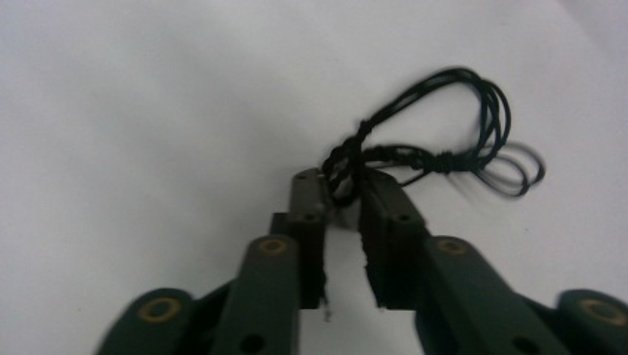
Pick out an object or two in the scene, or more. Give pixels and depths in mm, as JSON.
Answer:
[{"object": "pale worktop", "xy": [134, 111], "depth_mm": 106}]

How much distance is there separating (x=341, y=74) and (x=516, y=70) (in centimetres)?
5.5

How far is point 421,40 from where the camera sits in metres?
0.100

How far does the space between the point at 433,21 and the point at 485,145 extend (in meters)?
0.043

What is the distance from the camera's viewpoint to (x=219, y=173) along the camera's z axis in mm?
109

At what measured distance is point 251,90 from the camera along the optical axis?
0.104m

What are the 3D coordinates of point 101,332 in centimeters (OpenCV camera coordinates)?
(-8.0, 5.9, 12.1)

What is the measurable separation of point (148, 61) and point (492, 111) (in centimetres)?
11.2

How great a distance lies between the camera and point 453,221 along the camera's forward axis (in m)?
0.110

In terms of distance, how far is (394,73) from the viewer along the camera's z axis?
0.102 metres

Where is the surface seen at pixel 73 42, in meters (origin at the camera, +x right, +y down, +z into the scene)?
(-0.077, -0.043, 0.102)

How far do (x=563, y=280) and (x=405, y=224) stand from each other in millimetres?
86

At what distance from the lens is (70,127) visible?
0.352 feet

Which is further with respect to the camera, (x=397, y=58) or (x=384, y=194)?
(x=397, y=58)

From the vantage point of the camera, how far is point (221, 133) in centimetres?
10.6

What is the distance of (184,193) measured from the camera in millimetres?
110

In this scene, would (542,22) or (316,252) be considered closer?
(316,252)
